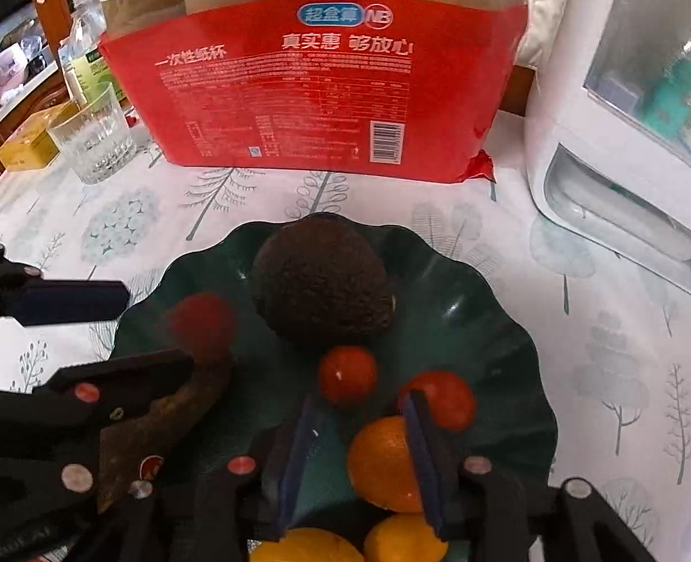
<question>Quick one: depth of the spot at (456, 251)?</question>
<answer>Around 22.1 centimetres</answer>
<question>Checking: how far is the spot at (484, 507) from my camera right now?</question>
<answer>Around 5.8 centimetres</answer>
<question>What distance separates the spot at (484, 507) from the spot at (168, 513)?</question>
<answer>Around 7.3 centimetres</answer>
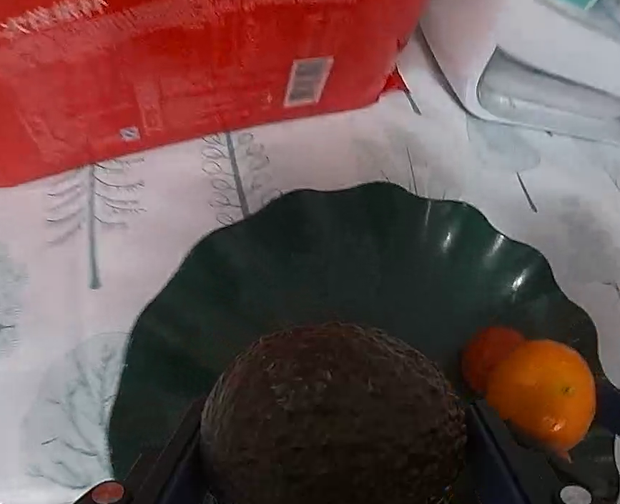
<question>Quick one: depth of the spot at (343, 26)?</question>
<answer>Around 20.0 centimetres</answer>
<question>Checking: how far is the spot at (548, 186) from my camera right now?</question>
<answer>Around 28.1 centimetres</answer>
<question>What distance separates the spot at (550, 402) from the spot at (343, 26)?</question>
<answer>Around 19.2 centimetres</answer>
